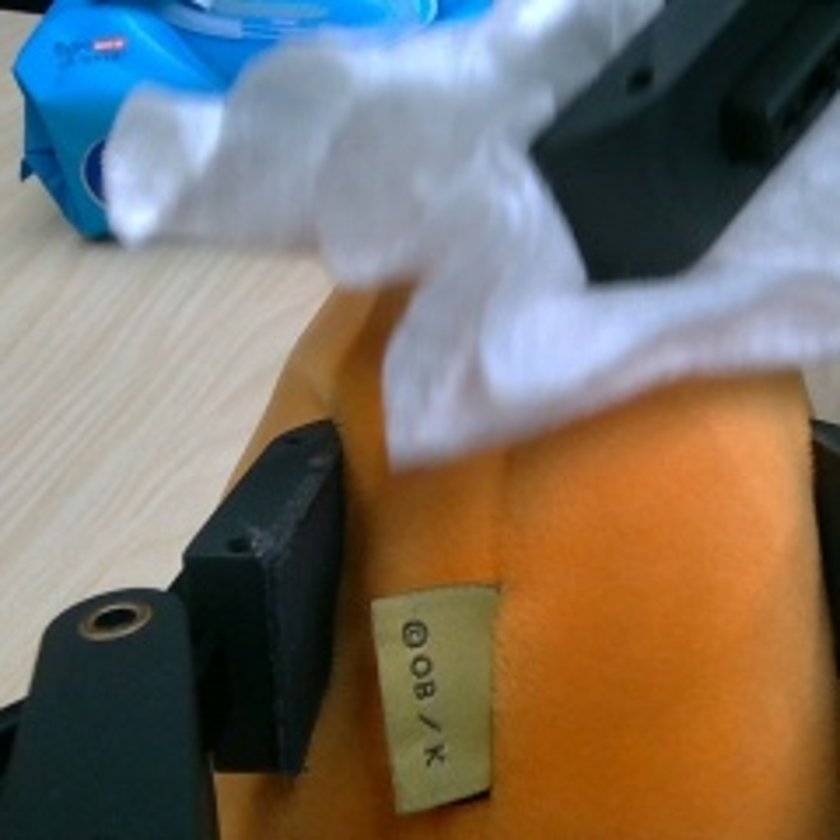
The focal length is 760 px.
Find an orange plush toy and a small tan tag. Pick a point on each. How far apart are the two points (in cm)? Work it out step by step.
Orange plush toy: pixel (631, 708), depth ~ 7.2 cm
Small tan tag: pixel (435, 621), depth ~ 7.4 cm
Offset in the image plane ~ 2.1 cm
Depth offset = 7.4 - 7.2 = 0.2 cm
Straight-line distance = sqrt(offset in the image plane**2 + depth offset**2) = sqrt(2.1**2 + 0.2**2) = 2.1 cm
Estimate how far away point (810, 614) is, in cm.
8.0
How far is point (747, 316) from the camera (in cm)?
8.5
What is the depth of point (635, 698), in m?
0.073
